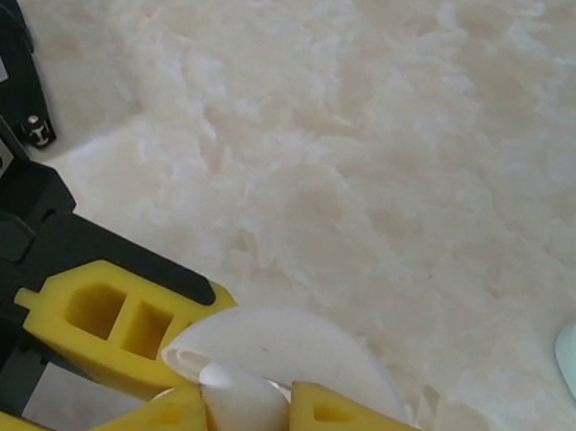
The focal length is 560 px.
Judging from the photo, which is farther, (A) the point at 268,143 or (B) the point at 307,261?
(A) the point at 268,143

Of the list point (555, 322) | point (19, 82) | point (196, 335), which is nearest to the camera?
point (196, 335)

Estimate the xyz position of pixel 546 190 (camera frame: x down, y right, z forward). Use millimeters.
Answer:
(-15, 157, 353)

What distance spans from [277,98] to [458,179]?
128mm

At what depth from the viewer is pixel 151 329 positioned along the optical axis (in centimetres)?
11.7

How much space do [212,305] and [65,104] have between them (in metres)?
0.300

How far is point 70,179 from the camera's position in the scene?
0.345 metres

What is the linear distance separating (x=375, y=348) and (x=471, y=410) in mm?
57

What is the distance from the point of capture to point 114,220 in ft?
1.096

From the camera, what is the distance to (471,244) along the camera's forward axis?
33.6cm

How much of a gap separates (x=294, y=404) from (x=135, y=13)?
38.6 cm

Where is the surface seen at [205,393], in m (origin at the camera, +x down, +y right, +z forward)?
(0.027, -0.013, 0.085)

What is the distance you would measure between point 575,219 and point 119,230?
272mm

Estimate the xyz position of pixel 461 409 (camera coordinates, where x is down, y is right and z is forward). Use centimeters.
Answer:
(10.0, 8.9, 29.7)

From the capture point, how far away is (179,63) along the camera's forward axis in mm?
387

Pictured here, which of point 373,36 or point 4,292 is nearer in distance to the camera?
point 4,292

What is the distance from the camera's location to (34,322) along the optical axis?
0.104 m

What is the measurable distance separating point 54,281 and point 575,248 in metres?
0.312

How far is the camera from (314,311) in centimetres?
31.5

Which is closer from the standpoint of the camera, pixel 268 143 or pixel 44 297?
pixel 44 297

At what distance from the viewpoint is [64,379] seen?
0.293 metres

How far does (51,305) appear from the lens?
0.106 meters

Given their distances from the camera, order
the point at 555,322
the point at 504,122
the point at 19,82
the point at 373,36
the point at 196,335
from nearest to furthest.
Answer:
the point at 196,335
the point at 555,322
the point at 19,82
the point at 504,122
the point at 373,36
